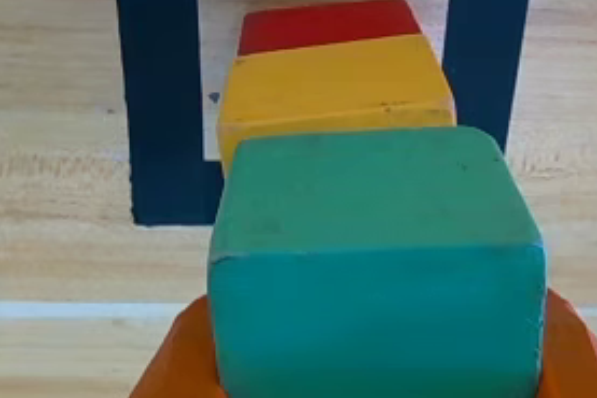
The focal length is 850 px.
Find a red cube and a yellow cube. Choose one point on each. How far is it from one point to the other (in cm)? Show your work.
Red cube: at (328, 24), depth ≈ 18.9 cm
Yellow cube: at (332, 93), depth ≈ 14.8 cm
Gap across the image ≈ 2.4 cm
Depth gap = 18.9 − 14.8 = 4.1 cm
Distance = √(gap across the image² + depth gap²) = √(2.4² + 4.1²) = 4.8 cm
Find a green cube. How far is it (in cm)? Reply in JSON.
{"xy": [373, 313], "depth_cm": 10.8}
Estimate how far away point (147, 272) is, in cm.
24.9
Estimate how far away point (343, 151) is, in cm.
12.7
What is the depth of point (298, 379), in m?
0.112
